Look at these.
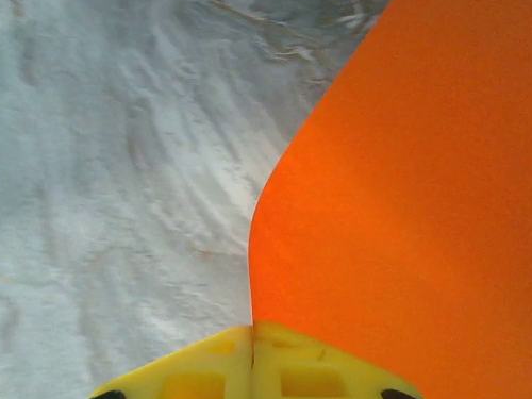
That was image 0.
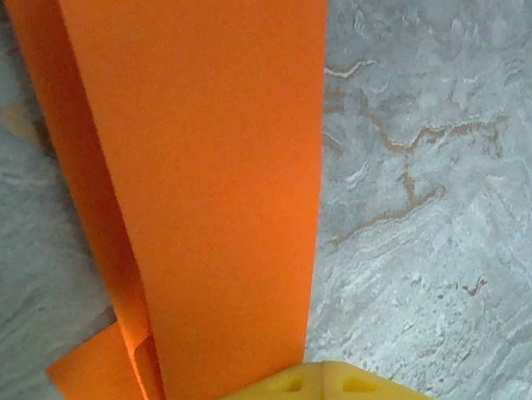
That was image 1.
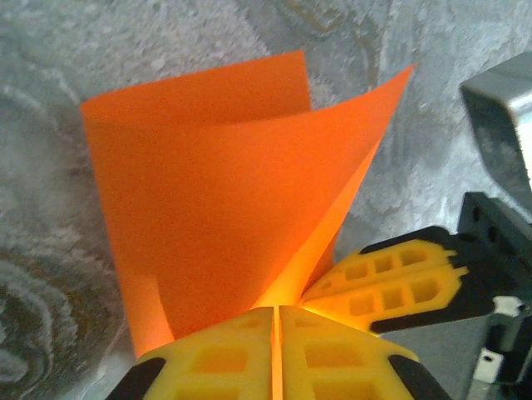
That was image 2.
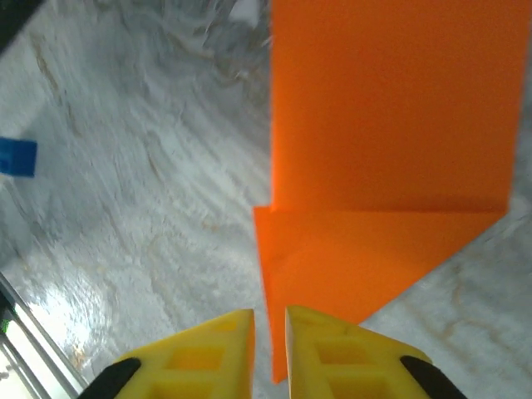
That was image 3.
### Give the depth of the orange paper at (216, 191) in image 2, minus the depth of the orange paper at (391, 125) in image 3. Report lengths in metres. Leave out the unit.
-0.041

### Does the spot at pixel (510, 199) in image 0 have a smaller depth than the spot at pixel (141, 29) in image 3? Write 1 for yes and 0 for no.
1

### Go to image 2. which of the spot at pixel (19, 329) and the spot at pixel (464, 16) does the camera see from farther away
spot at pixel (464, 16)

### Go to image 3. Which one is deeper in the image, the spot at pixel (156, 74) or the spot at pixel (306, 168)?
spot at pixel (156, 74)

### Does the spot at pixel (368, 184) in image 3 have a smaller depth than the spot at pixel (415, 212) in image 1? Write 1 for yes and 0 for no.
0

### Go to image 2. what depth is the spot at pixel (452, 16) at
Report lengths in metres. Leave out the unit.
0.208

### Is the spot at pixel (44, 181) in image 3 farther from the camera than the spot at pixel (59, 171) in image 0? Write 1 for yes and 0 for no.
1

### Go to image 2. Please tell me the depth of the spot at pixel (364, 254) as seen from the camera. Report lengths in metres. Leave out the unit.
0.148

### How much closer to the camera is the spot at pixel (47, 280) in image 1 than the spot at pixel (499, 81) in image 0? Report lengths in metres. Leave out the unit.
0.073

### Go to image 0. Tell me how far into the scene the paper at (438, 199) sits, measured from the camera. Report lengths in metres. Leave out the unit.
0.134

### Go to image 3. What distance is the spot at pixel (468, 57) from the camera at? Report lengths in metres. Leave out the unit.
0.130

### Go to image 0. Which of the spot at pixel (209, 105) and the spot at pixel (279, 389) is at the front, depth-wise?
spot at pixel (279, 389)

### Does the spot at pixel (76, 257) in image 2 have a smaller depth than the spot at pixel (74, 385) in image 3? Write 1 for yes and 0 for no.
1

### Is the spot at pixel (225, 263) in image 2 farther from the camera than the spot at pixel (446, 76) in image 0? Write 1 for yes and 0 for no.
0

